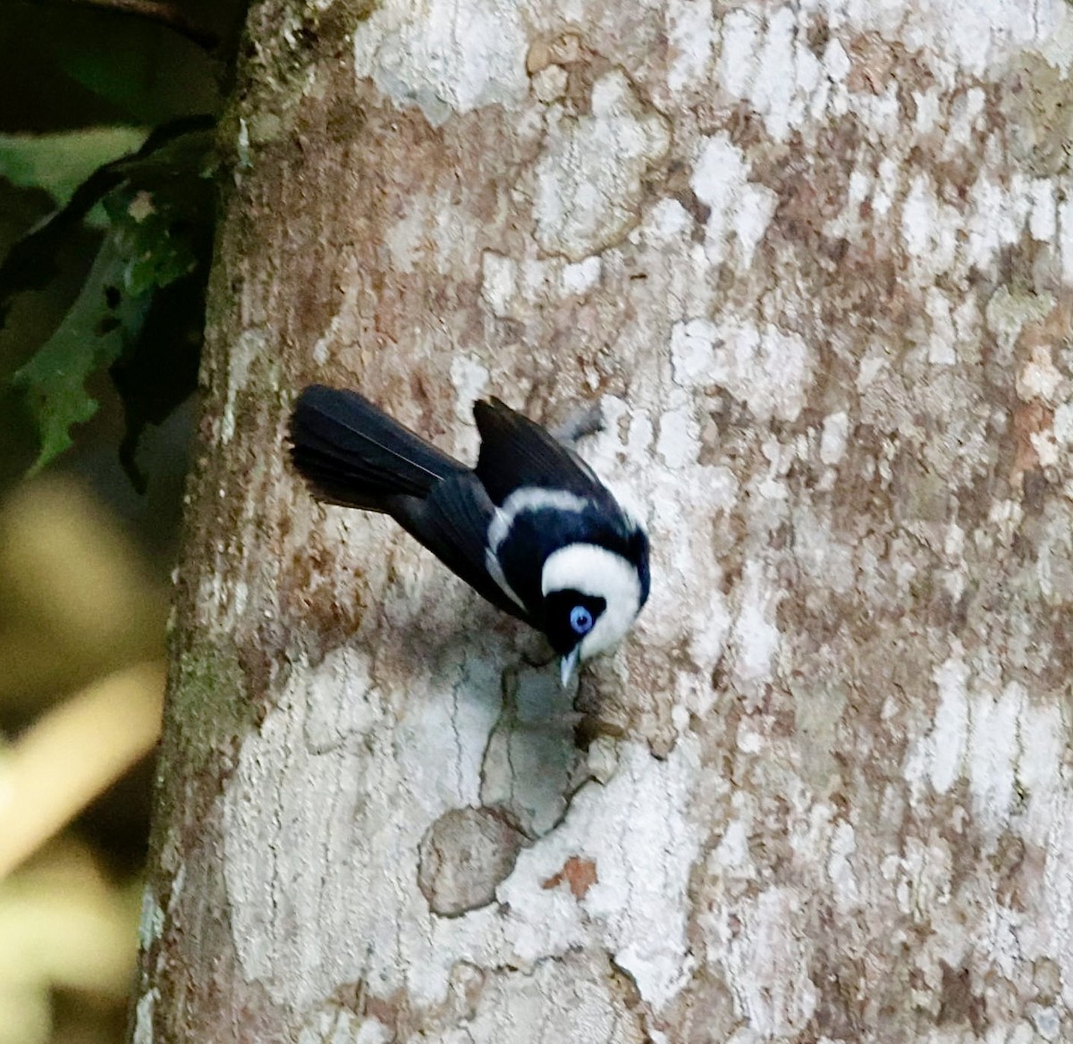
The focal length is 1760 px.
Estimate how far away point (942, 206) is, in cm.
49.6
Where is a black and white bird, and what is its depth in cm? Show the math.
Position in the image: (487, 513)
Edge pixels: (294, 407), (645, 600)
Size in the image = sqrt((645 - 294)^2 + (600 - 407)^2) = 401 px
Actual size: about 10.8 cm
Distance = focal length * actual size / size in the image = 1760 * 10.8 / 401 = 47.4 cm
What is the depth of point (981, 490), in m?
0.485
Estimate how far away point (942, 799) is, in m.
0.466
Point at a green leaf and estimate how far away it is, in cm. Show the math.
Position in the image: (81, 349)
Edge pixels: (30, 472), (120, 236)
Size in the image = sqrt((120 - 30)^2 + (472 - 236)^2) = 253 px
Actual size: about 9.1 cm
Distance = focal length * actual size / size in the image = 1760 * 9.1 / 253 = 63.3 cm
